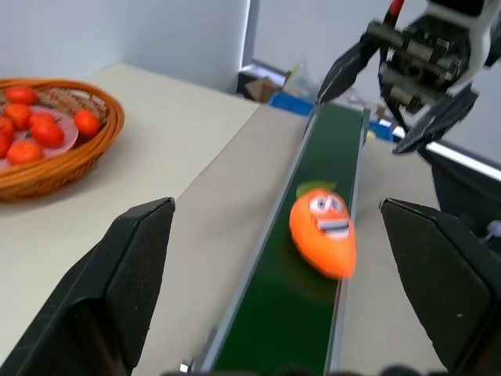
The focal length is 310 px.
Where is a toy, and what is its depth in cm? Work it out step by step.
Location: (322, 236)
Endpoints: (291, 235), (354, 229)
Apparent size = sqrt((354 - 291)**2 + (235 - 229)**2) = 63 px
True size ~ 5.7 cm
Distance from the camera = focal length * true size / apparent size = 310 * 5.7 / 63 = 28.0 cm
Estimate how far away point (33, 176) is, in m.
0.31
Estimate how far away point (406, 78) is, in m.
0.23
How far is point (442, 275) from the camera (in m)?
0.07
